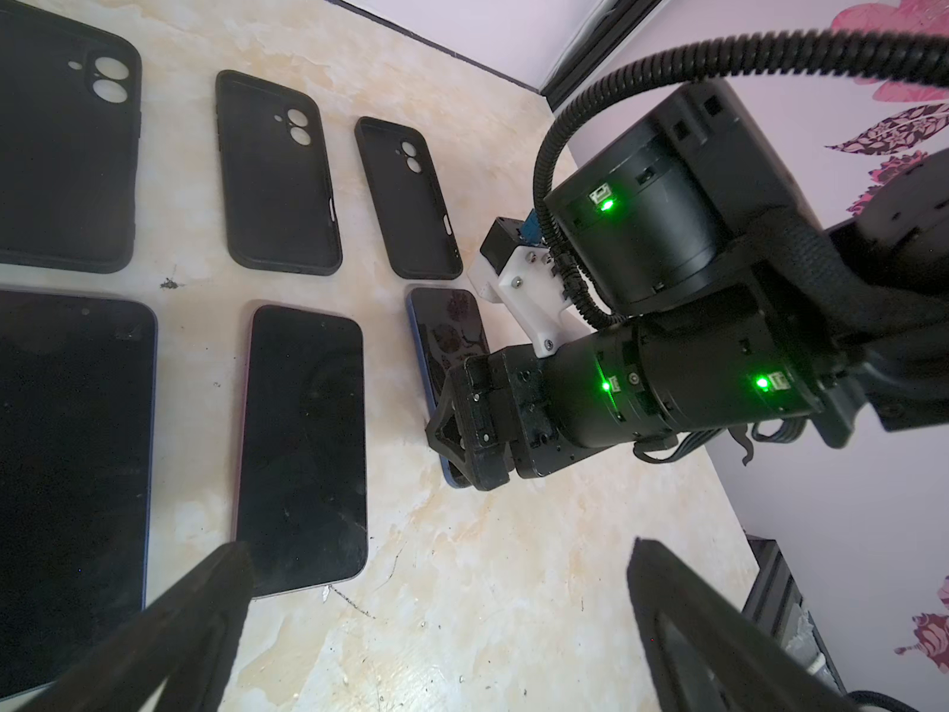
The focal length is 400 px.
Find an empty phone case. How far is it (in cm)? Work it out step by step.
Pixel: (408, 197)
Edge pixels: (384, 120), (430, 279)
Span in the image = √((430 - 384)² + (279 - 120)²) = 166 px
True span ≈ 15.5 cm
Distance from the camera = focal length · true span / span in the image = 400 · 15.5 / 166 = 37.3 cm
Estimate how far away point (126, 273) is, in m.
0.212
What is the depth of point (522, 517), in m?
0.311
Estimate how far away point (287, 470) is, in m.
0.218
